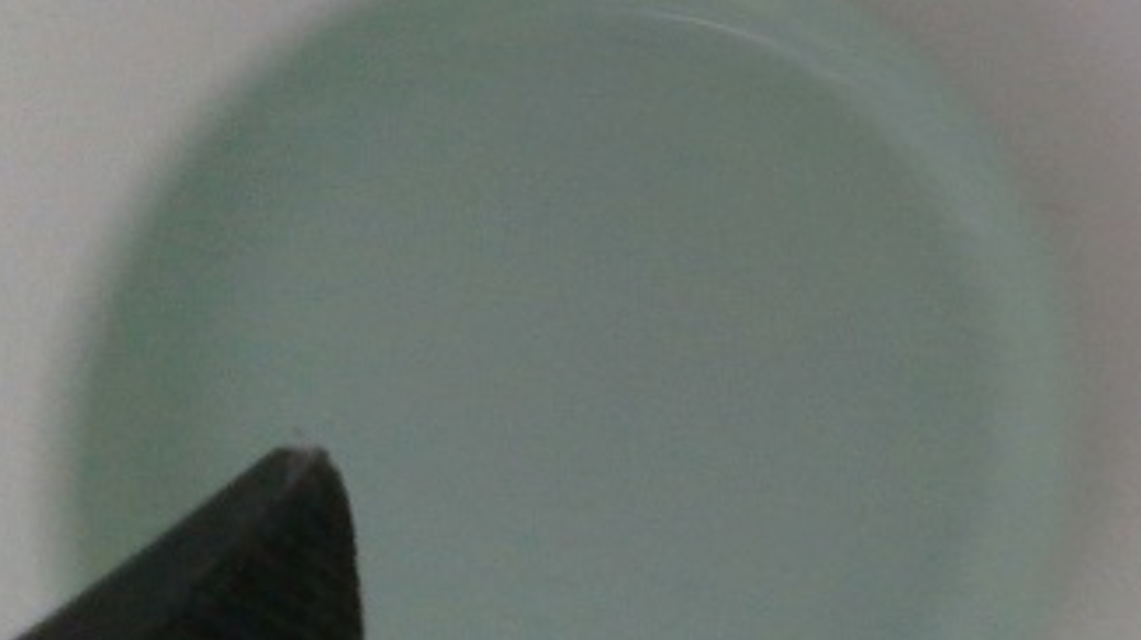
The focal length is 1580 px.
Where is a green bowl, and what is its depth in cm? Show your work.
Position in the image: (593, 257)
Endpoints: (89, 363), (1065, 363)
Span in pixels = 1065 - 89 = 976 px
True span ≈ 18.9 cm
Distance from the camera = focal length × true span / span in pixels = 1580 × 18.9 / 976 = 30.6 cm
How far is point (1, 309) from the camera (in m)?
0.314
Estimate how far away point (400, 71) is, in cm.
31.2
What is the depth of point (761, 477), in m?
0.298
